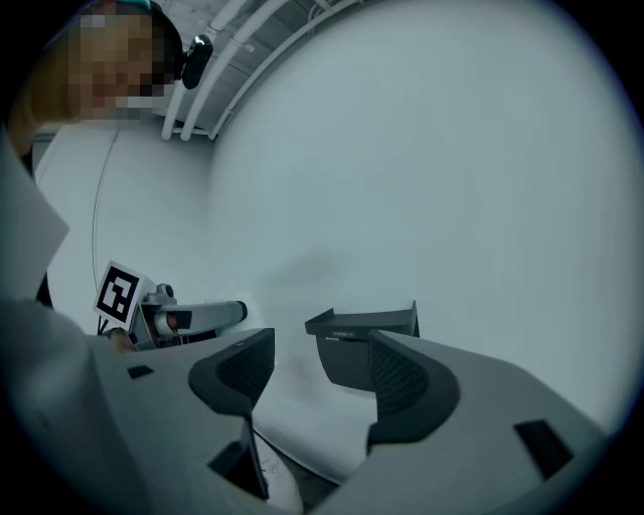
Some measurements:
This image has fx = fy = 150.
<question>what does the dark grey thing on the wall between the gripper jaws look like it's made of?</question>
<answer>It looks like it's made of dark plastic.</answer>
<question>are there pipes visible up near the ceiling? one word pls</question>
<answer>Yes</answer>
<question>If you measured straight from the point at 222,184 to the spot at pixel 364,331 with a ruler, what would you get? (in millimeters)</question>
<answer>approx. 1089 millimeters</answer>
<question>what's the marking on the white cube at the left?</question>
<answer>black and white square fiducial-style pattern</answer>
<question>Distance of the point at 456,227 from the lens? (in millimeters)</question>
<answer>approx. 199 millimeters</answer>
